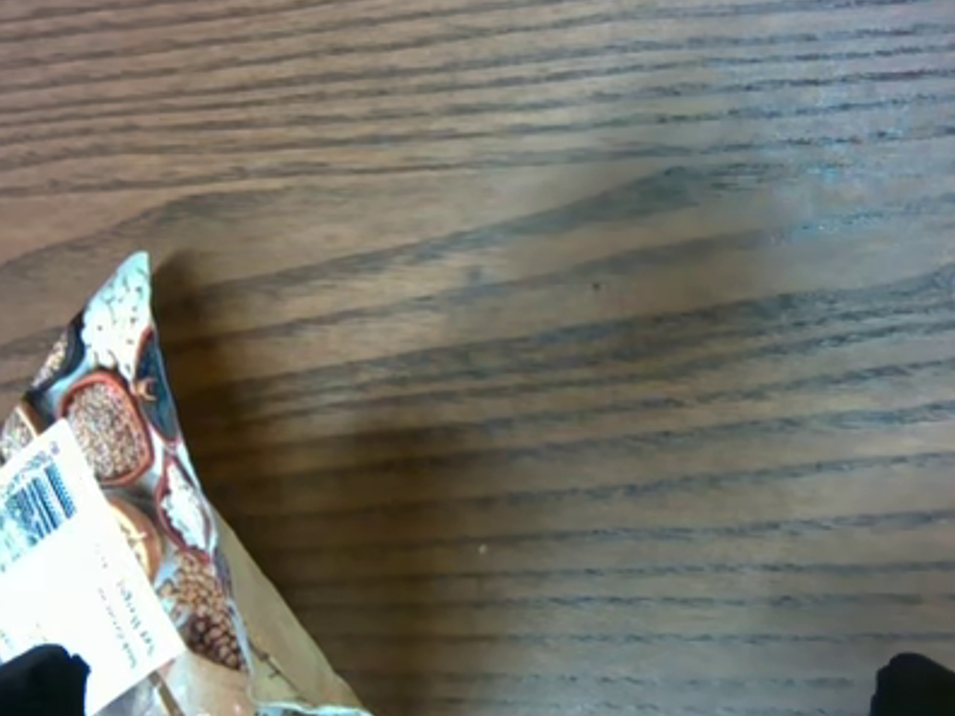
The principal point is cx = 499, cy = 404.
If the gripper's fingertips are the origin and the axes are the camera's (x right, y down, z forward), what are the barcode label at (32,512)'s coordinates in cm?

[-8.6, -1.5, 4.8]

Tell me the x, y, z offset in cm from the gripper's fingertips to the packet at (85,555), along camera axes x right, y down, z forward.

[-7.4, -0.8, 4.4]

